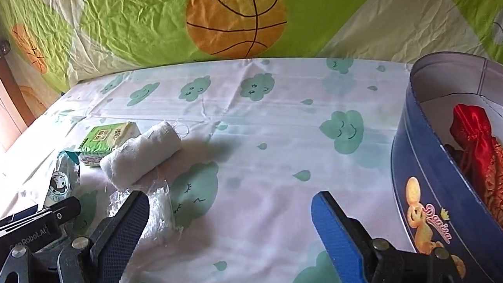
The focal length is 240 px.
**Question:** Planning a pinch grasp: is the gauze roll at pixel (141, 153) narrower than the 0.7 inches finger gap?
**Answer:** no

**Question:** Tell me the distance from the viewpoint to the gauze roll at pixel (141, 153). Measure in inches. Roughly is fine. Reply in plain English.
**Answer:** Relative to the camera, the gauze roll at pixel (141, 153) sits at a depth of 8 inches.

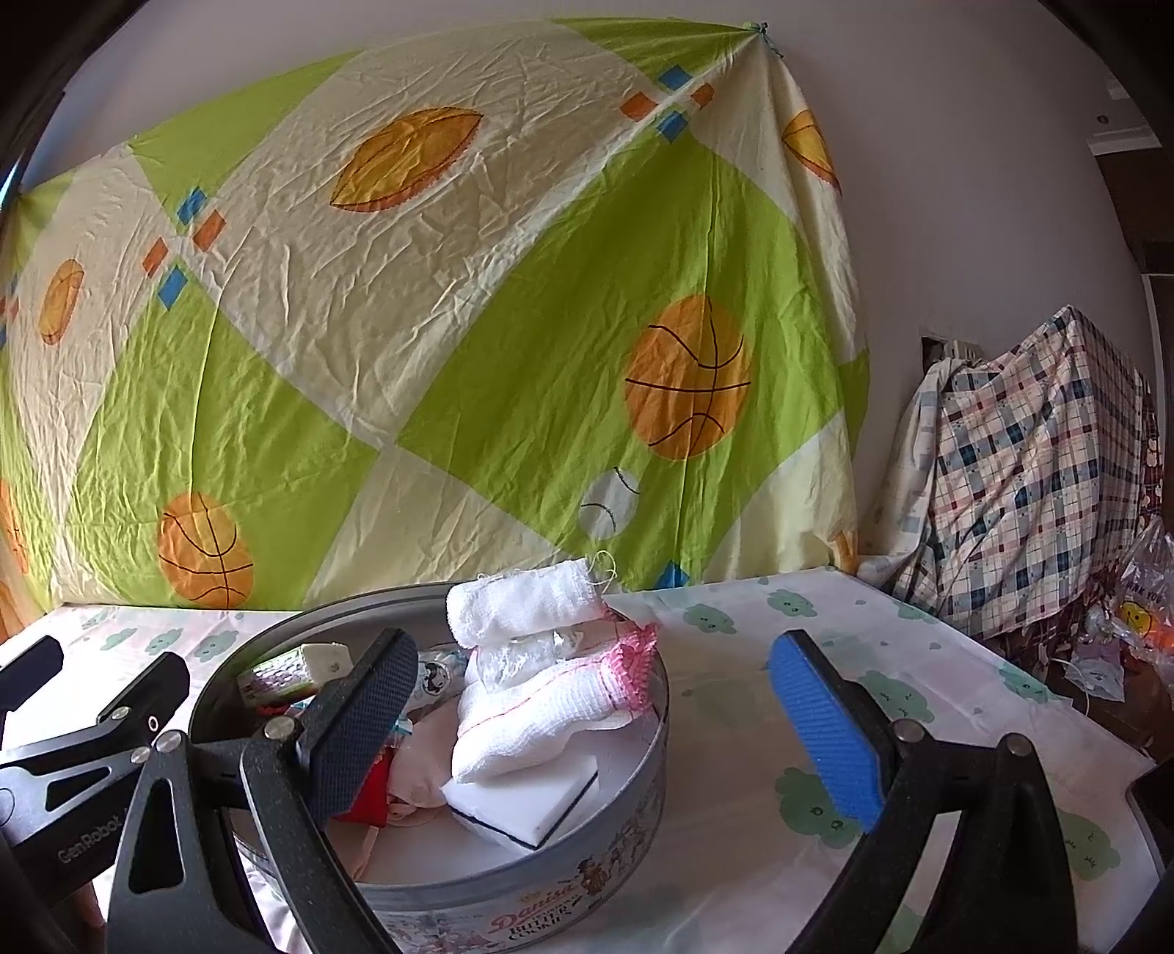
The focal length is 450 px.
**Question:** Planning a pinch grasp: is the white gauze roll at pixel (491, 610) narrower than the 0.8 inches finger gap?
**Answer:** no

**Question:** Tell me the distance from the viewpoint to the white gauze roll at pixel (491, 610). Measure in inches. Roughly is fine. Reply in plain English.
**Answer:** Relative to the camera, the white gauze roll at pixel (491, 610) sits at a depth of 9 inches.

